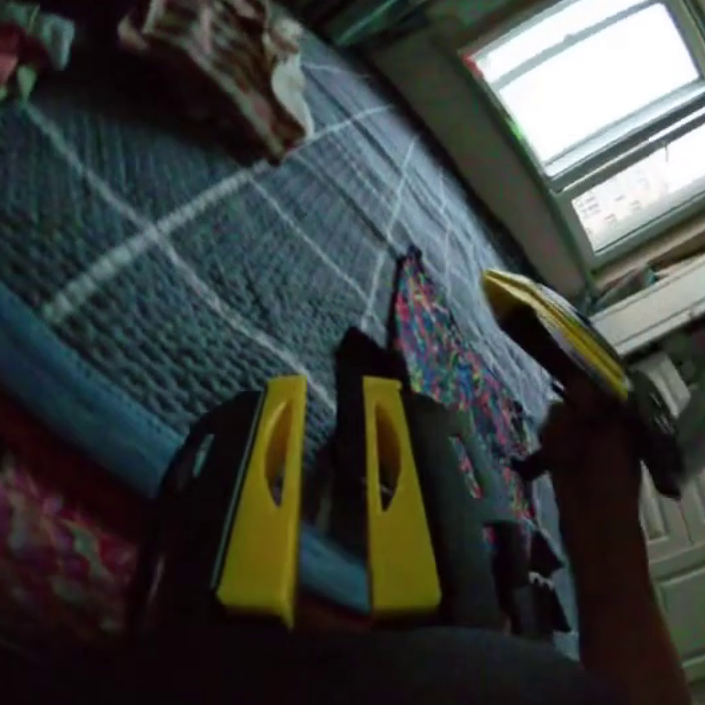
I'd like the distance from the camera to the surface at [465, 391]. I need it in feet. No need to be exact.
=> 2 feet
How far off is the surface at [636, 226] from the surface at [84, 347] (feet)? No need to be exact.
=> 12 feet
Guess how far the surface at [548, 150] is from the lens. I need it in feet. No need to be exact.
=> 8 feet
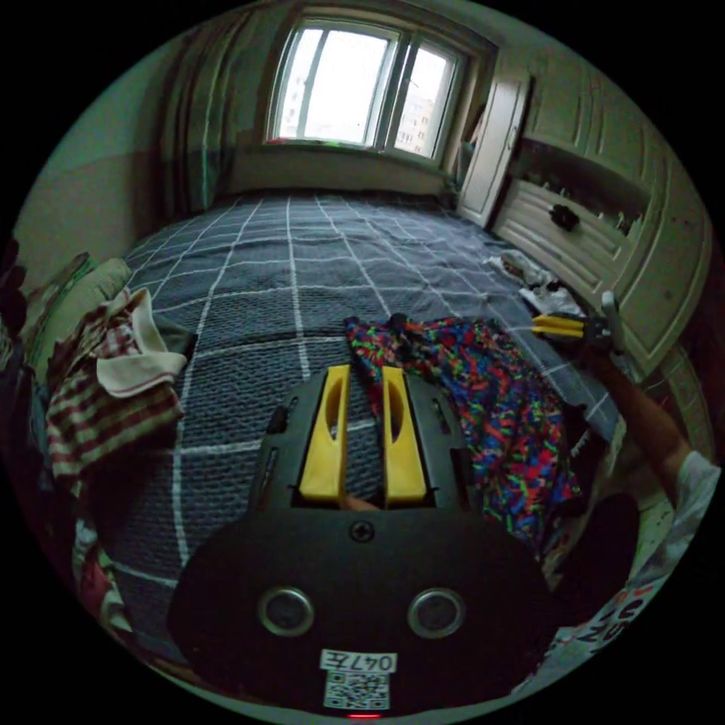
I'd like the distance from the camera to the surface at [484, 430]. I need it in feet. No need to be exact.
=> 1 foot
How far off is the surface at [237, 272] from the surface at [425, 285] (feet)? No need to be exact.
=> 2 feet
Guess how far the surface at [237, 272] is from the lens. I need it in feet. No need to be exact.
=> 2 feet
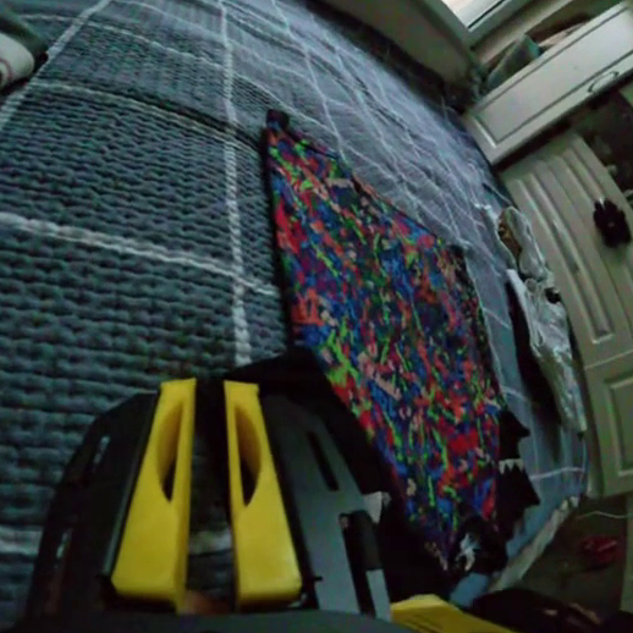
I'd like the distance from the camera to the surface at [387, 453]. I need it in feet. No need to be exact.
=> 1 foot
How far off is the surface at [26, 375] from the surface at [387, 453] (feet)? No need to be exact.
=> 1 foot
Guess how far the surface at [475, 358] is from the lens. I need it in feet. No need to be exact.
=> 2 feet
